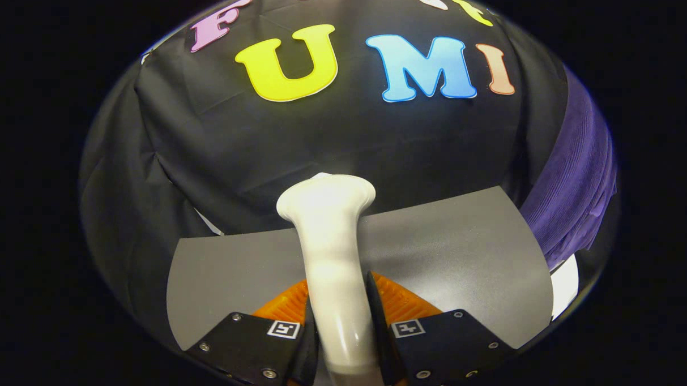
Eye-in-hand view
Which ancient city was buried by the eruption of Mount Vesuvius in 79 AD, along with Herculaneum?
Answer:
Pompeii
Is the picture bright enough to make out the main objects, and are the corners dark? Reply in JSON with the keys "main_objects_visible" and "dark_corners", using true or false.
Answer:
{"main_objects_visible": true, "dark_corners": true}
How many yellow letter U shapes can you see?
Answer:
There is one yellow letter U.
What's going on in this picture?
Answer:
A gripper with orange fingers is at a smooth off-white handle-like object in front of a grey panel, with colorful letters on black fabric beyond.
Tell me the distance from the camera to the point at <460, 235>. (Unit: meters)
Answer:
~0.165 m
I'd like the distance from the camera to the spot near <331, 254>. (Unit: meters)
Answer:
~0.120 m
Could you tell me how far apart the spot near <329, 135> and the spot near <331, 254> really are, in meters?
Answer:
~0.526 m
